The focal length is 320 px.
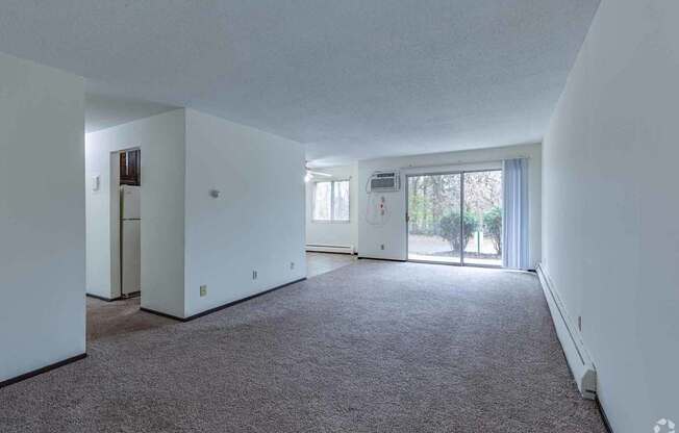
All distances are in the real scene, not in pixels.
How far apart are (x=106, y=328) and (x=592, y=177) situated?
4.31 metres

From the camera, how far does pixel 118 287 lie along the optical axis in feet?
13.9

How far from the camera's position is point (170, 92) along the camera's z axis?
3.00 metres

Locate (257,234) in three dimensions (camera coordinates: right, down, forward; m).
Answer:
(-1.12, 0.25, 4.43)

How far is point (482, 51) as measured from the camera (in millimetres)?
2311

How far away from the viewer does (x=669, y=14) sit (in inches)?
43.0

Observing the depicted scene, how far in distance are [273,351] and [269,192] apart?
2488mm

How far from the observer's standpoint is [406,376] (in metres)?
2.26

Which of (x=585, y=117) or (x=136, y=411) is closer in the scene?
(x=136, y=411)

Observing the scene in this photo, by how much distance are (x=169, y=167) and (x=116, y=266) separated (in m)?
1.70

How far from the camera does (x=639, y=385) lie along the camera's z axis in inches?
51.3

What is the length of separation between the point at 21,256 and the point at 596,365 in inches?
153

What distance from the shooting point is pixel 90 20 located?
74.4 inches

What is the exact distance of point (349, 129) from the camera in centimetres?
451

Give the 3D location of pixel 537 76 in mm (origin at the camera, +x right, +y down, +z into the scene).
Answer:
(1705, -1204, 2781)

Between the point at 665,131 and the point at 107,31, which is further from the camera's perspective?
the point at 107,31

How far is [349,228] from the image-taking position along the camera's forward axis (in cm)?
827

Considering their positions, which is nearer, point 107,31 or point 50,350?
point 107,31

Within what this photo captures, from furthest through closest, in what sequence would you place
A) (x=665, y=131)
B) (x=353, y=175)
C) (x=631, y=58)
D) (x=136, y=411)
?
(x=353, y=175) > (x=136, y=411) > (x=631, y=58) > (x=665, y=131)

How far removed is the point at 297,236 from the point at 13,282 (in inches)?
133

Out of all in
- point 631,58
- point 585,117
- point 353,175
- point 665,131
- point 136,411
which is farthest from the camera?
point 353,175

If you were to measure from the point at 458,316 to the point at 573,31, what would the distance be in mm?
2673

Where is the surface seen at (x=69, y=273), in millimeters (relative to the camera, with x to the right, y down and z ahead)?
(-2153, 452, 2578)
